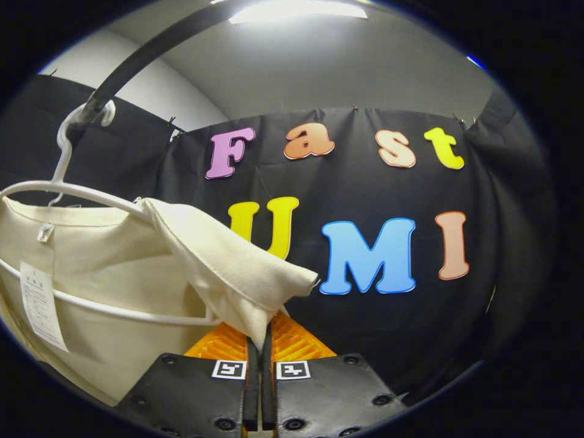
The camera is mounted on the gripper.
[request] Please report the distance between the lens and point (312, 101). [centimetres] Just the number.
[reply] 179.2
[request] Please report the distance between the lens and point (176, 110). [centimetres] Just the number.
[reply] 134.4
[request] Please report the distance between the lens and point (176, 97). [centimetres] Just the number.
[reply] 129.7
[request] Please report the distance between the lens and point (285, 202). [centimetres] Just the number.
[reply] 72.4
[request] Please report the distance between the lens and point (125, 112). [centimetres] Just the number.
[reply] 65.9
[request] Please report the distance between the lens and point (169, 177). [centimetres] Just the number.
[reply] 92.9
